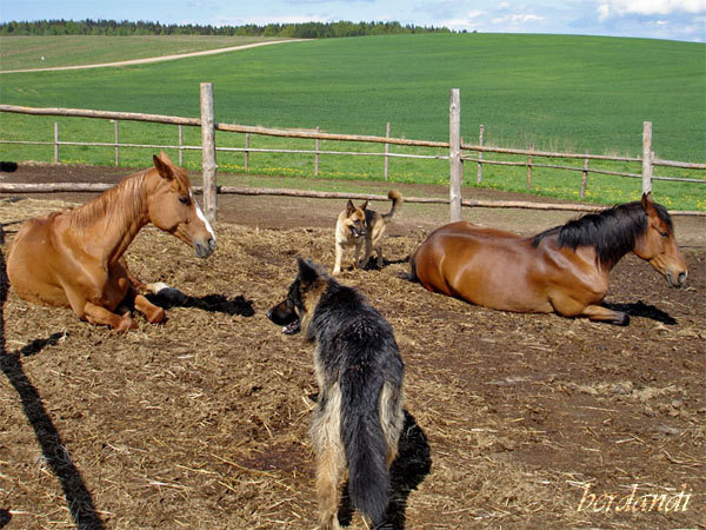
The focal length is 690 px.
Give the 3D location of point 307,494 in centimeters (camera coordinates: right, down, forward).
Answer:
(-24, 123, 370)

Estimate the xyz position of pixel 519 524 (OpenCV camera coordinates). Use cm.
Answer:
(84, 130, 346)

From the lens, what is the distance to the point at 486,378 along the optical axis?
5516 millimetres

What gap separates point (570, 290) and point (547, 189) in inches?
627

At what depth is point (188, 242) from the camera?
20.4ft

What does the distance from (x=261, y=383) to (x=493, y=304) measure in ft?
11.1

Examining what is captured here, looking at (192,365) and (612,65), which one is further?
(612,65)

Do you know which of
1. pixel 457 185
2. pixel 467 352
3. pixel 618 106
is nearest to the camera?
pixel 467 352

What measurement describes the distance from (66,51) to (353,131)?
54674 mm

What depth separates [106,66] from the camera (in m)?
65.9

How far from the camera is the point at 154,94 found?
1972 inches

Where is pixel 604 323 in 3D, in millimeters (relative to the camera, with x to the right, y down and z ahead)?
(2632, 610, 7207)

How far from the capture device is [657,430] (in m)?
4.68

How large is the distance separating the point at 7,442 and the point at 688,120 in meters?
43.3

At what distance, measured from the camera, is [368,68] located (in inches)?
2640

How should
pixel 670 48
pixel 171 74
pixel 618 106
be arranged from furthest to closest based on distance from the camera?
pixel 670 48
pixel 171 74
pixel 618 106

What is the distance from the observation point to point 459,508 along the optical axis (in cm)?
360

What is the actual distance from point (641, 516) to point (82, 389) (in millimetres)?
3653

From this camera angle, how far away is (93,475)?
12.2 feet

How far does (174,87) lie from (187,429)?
175ft

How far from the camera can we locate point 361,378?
11.0 feet

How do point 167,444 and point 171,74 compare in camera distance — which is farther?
point 171,74

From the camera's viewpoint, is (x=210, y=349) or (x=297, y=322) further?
(x=210, y=349)
